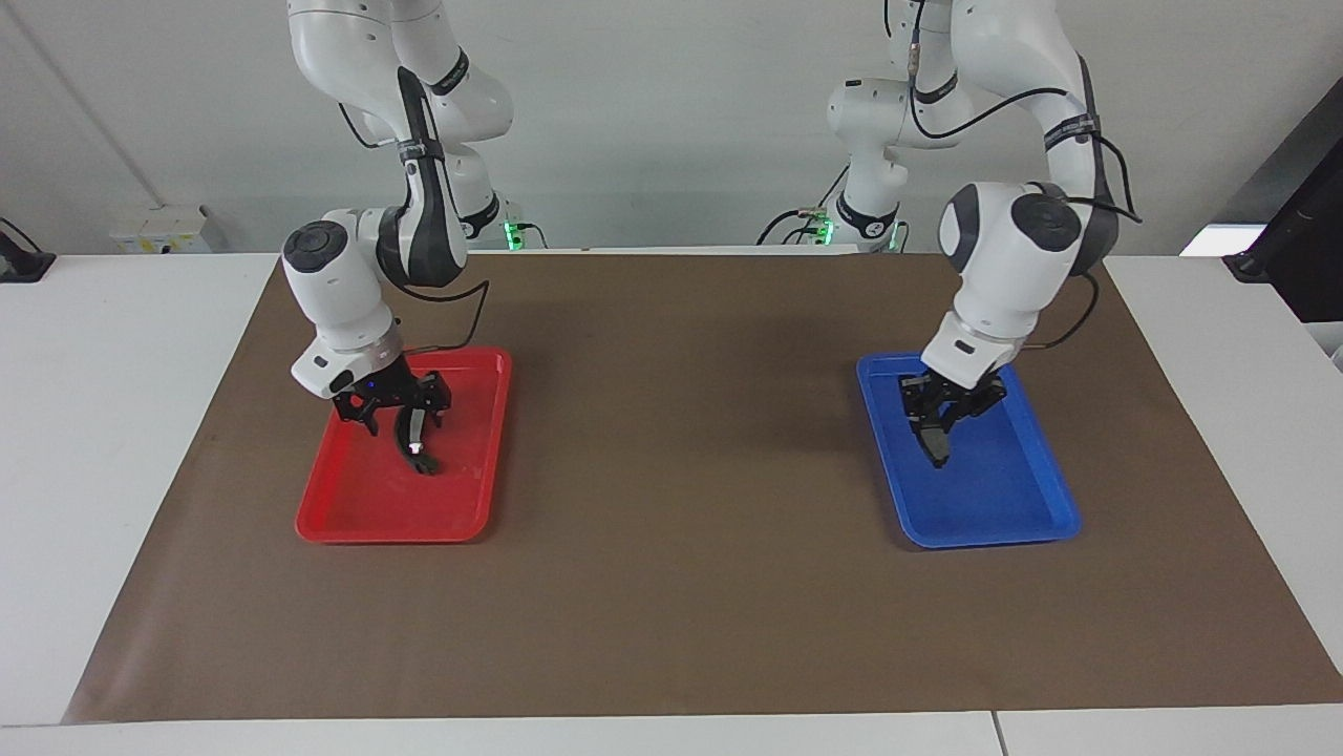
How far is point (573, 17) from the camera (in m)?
1.487
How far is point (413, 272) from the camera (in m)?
0.786
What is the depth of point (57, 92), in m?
1.560
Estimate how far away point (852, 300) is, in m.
1.182
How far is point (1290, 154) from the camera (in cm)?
202.1
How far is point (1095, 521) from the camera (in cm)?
94.1
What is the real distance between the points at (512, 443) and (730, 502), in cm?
34.6
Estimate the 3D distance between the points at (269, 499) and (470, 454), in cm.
28.9
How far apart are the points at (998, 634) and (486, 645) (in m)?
0.667
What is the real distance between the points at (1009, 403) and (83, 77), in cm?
215.3
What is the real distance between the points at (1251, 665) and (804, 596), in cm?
57.8
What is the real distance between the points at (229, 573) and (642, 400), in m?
0.623
